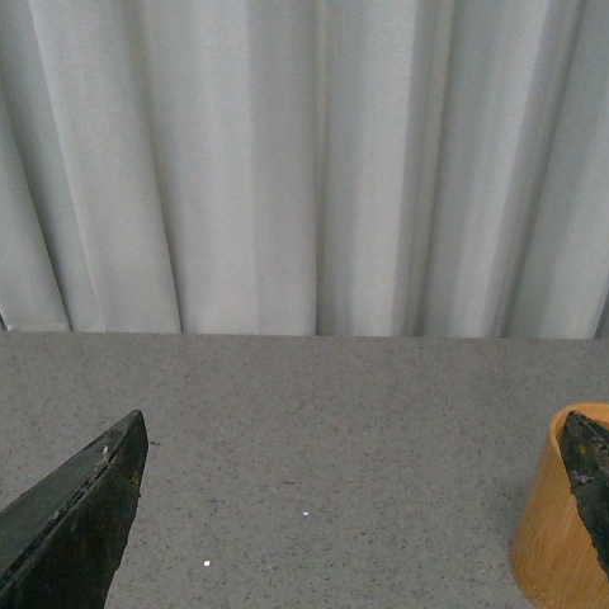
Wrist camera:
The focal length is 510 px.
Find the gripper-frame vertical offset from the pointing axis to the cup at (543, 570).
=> Down 246 millimeters
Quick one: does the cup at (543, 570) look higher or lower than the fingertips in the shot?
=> Lower
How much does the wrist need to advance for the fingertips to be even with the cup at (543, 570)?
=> 126 millimeters
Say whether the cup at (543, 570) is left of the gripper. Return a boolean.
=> False
